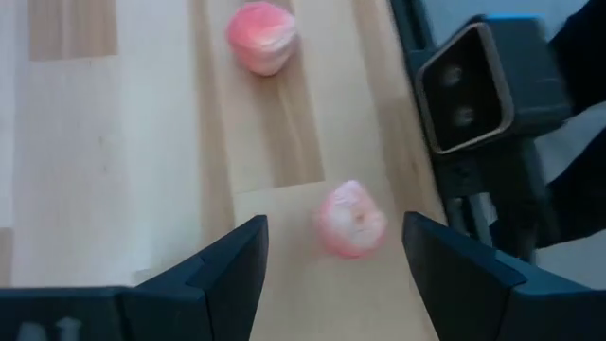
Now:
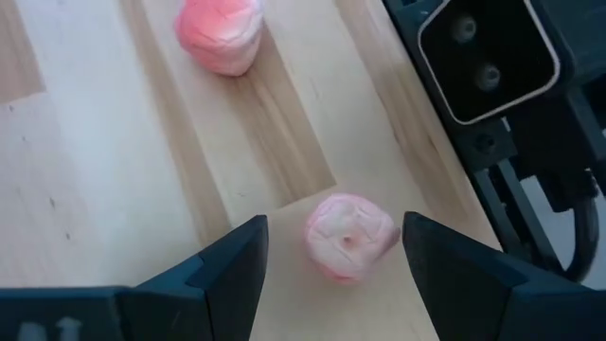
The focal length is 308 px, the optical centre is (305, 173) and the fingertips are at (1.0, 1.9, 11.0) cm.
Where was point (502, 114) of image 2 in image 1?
[469, 148]
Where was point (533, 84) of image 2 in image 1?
[492, 127]
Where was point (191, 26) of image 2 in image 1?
[238, 30]
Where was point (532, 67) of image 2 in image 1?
[494, 114]
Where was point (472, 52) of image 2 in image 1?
[456, 94]
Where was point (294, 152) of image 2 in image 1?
[296, 147]
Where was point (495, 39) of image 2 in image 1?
[473, 87]
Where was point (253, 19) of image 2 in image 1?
[287, 34]
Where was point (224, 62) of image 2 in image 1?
[257, 62]
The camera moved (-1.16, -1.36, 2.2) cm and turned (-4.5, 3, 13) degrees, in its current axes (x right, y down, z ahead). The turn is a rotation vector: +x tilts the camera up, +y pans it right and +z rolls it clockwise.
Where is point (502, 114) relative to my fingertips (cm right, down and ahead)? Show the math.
Same point in image 1: (469, 148)
Lens distortion: small
Without the rotation = (469, 148) rotated by (4.5, -3, -13) degrees = (439, 90)
Disparity in x = 439 - 502 = -63 px
Pixels from centre = 439 - 305 = 134 px
Depth = (focal length × move right - pixels from centre × move ahead) / disparity = (308 × (-1.16) - 134 × 2.2) / (-63) = (-357.28 - 294.8) / (-63) = -652.08 / (-63) = 10.4 cm
Right of the camera = (x - centre x) × depth / focal length = (502 - 305) × 10.4 / 308 = 6.7 cm
Down from the camera = (y - centre y) × depth / focal length = (114 - 173) × 10.4 / 308 = -2.0 cm
Offset = (right, down, depth) - fingertips = (6.7, -2.0, 10.4) - (1.0, 1.9, 11.0) = (5.7, -3.9, -0.6) cm
Between the fingers? no
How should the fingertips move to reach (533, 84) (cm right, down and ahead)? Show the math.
Same point in image 1: (492, 127)
Lens distortion: small
Without the rotation = (492, 127) rotated by (4.5, -3, -13) degrees = (457, 65)
Disparity in x = 457 - 533 = -76 px
Pixels from centre = 457 - 305 = 152 px
Depth = (focal length × move right - pixels from centre × move ahead) / disparity = (308 × (-1.16) - 152 × 2.2) / (-76) = (-357.28 - 334.4) / (-76) = -691.68 / (-76) = 9.1 cm
Right of the camera = (x - centre x) × depth / focal length = (533 - 305) × 9.1 / 308 = 6.7 cm
Down from the camera = (y - centre y) × depth / focal length = (84 - 173) × 9.1 / 308 = -2.6 cm
Offset = (right, down, depth) - fingertips = (6.7, -2.6, 9.1) - (1.0, 1.9, 11.0) = (5.7, -4.5, -1.9) cm
Between the fingers? no
